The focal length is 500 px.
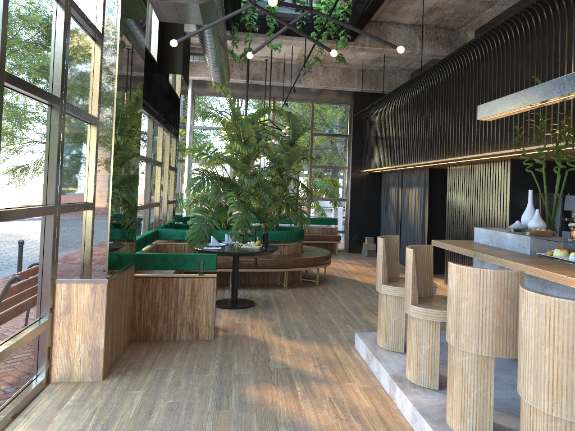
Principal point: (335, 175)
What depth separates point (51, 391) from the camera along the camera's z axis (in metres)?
3.61

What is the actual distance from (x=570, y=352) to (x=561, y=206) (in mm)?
2662

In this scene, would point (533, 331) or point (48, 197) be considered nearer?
point (533, 331)

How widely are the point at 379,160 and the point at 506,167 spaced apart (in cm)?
455

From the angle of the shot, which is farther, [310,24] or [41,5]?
[310,24]

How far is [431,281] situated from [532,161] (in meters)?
3.42

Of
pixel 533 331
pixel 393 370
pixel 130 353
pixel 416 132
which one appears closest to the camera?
pixel 533 331

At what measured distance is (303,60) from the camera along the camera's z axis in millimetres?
7502

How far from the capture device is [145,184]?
7.56 metres

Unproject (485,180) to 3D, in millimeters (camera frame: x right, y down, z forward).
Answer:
(2190, 70, 7259)

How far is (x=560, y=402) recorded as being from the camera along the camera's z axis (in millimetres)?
2016

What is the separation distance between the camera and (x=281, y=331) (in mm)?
5320

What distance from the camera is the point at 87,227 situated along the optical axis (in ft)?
12.6

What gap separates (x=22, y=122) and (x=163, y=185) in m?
4.58

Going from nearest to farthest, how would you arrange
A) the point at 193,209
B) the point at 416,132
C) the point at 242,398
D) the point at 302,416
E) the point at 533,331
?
the point at 533,331, the point at 302,416, the point at 242,398, the point at 193,209, the point at 416,132

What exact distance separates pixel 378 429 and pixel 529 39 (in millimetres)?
4231

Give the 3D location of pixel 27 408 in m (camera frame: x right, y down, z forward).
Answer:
(-2.05, 1.56, 3.32)

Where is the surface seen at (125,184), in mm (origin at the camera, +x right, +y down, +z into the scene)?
(-1825, 81, 4342)

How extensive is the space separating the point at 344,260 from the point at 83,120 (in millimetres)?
7855

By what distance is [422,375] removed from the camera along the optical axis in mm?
3558

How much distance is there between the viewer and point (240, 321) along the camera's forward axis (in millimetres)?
5688

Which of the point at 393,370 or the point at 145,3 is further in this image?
the point at 145,3

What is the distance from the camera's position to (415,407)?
127 inches
